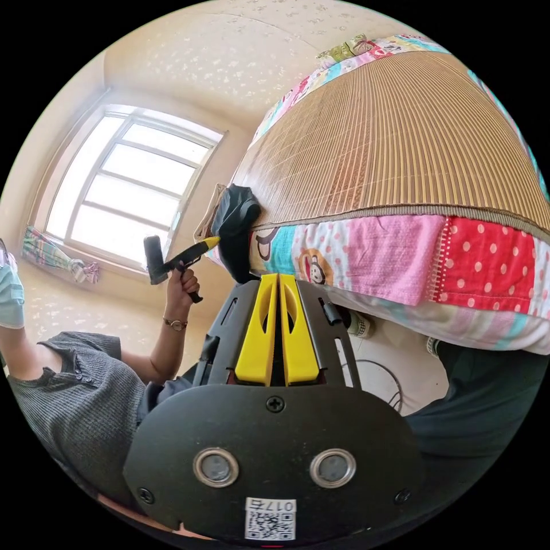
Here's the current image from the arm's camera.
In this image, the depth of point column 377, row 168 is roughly 6 inches.
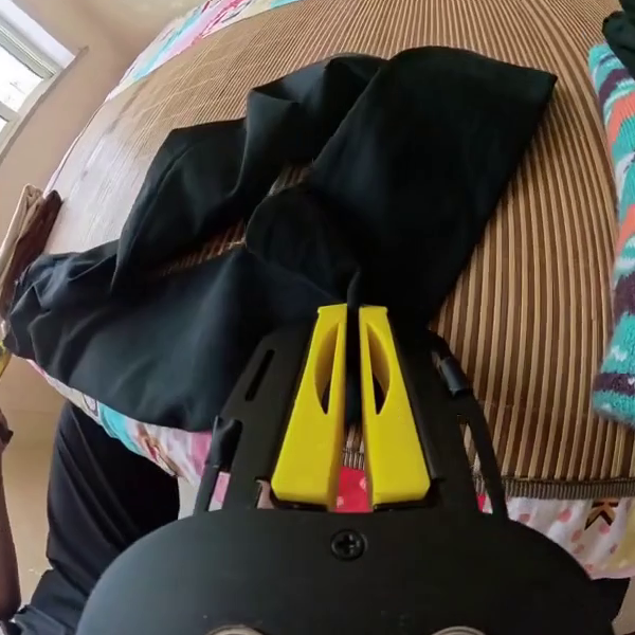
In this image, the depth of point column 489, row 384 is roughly 6 inches.
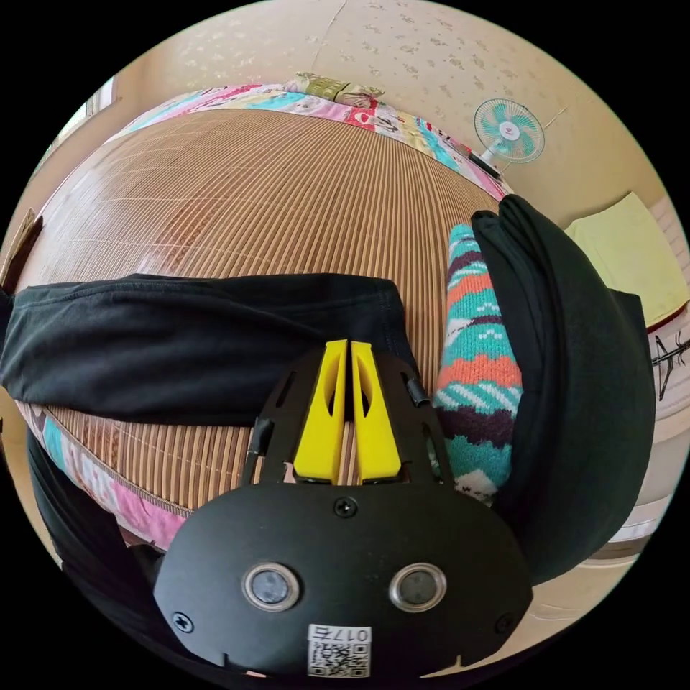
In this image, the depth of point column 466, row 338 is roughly 6 inches.
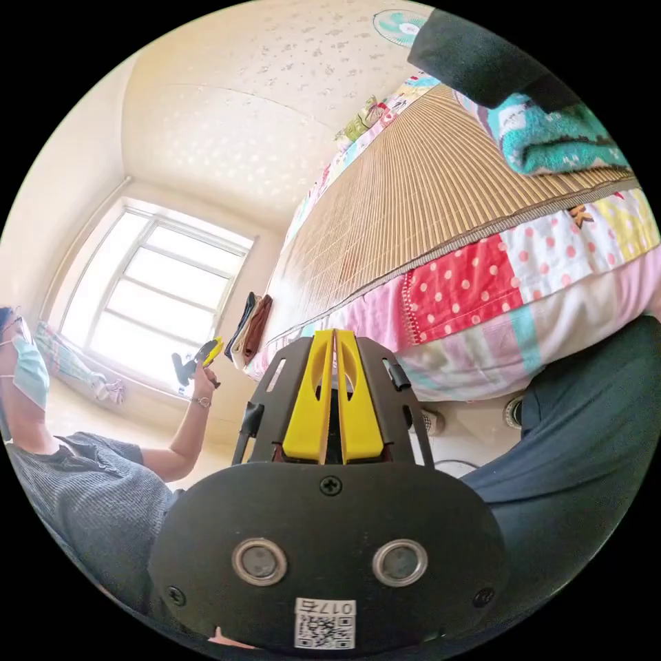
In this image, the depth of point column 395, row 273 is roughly 8 inches.
